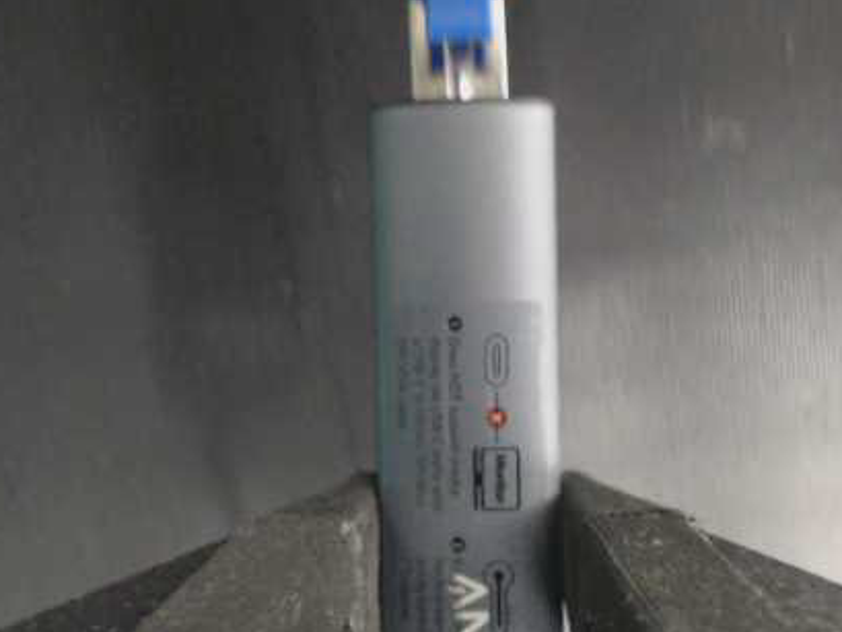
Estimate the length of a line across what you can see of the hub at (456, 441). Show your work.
Physical size ≈ 2.1 cm
Endpoints: (378, 443), (557, 440)
Size in the image = √((557 - 378)² + (443 - 440)²) = 179 px
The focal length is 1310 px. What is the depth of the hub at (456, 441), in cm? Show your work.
Distance from the camera = focal length × physical size / size in the image = 1310 × 2.1 / 179 = 15.4 cm
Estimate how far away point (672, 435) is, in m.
0.232
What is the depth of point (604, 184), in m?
0.226
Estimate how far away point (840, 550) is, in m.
0.234
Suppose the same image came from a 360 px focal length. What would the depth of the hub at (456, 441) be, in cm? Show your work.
Distance from the camera = focal length × physical size / size in the image = 360 × 2.1 / 179 = 4.2 cm
